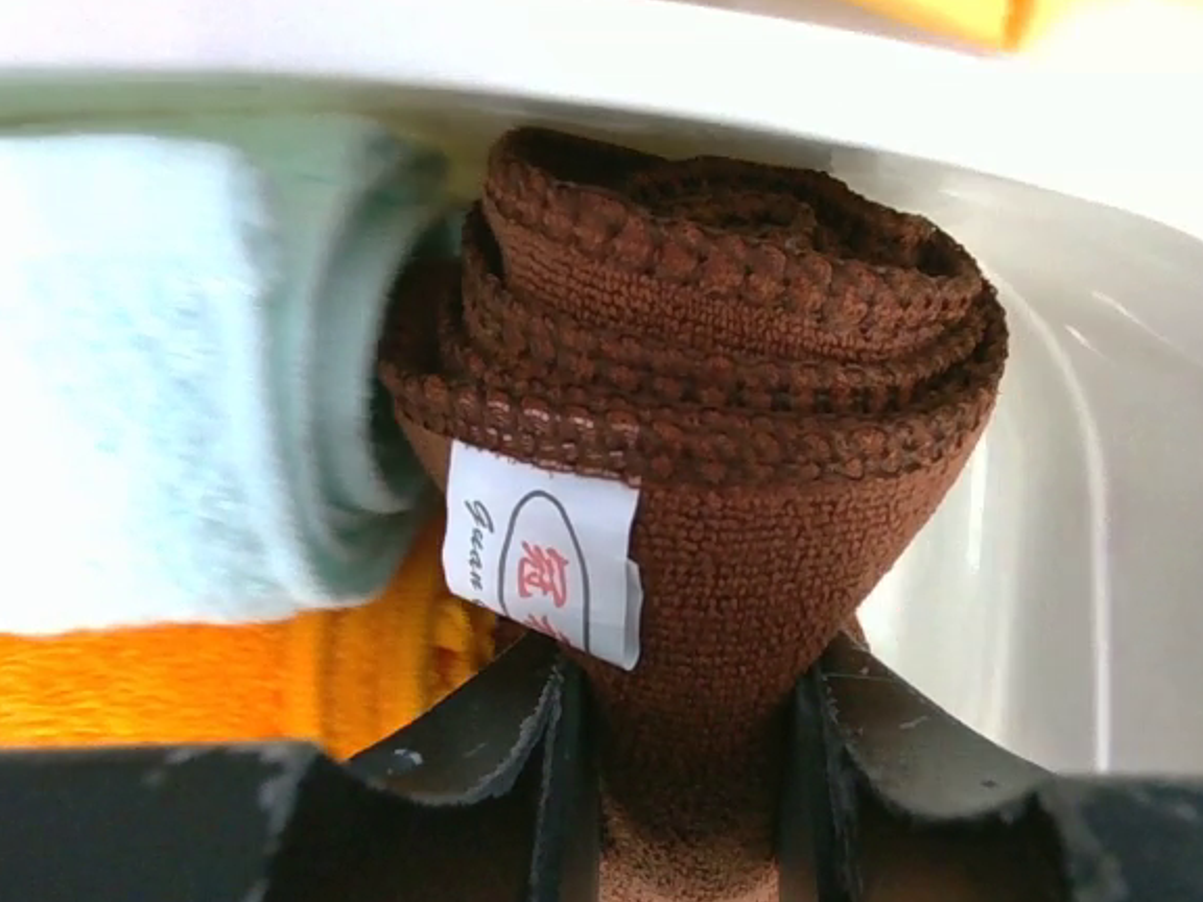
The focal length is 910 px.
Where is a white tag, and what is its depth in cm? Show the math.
Location: (541, 579)
Edge pixels: (448, 533), (639, 580)
Apparent span = √((639 − 448)² + (580 − 533)²) = 197 px
Actual span ≈ 2.1 cm
Distance from the camera = focal length × actual span / apparent span = 910 × 2.1 / 197 = 9.7 cm
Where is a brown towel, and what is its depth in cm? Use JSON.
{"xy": [711, 389], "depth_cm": 8.8}
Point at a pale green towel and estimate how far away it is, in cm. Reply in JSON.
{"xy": [46, 368], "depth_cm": 9.3}
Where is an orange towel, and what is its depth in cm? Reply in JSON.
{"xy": [63, 685], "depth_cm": 12.4}
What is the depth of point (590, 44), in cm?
7.1
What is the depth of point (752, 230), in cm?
9.0
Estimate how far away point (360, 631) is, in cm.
12.7
